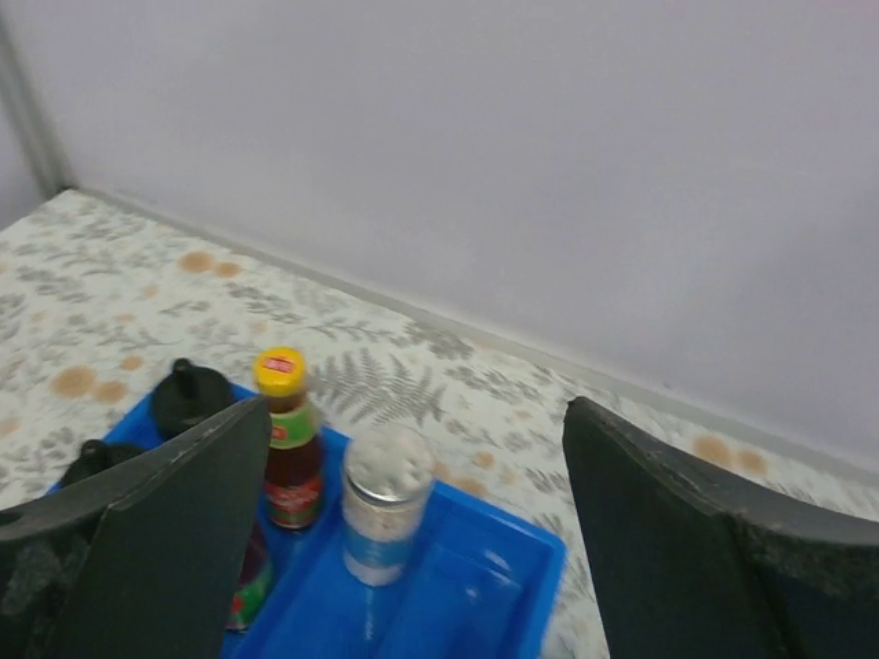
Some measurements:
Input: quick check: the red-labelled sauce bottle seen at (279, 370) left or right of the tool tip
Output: Left!
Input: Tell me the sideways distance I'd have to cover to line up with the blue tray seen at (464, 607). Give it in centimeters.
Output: Estimate: 4 centimeters right.
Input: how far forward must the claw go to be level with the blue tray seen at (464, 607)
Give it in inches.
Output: Around 2 inches forward.
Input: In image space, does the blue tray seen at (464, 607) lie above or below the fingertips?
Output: The blue tray seen at (464, 607) appears below the fingertips in the photo.
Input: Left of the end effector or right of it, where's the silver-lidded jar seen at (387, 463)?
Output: Pretty sure it's left.
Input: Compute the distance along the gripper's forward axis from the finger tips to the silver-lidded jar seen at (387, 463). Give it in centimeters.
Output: The silver-lidded jar seen at (387, 463) is 10 centimeters ahead.
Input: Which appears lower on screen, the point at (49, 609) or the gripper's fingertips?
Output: The point at (49, 609) is lower in the frame.
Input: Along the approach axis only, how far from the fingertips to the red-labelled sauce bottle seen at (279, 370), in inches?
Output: The red-labelled sauce bottle seen at (279, 370): 5 inches.
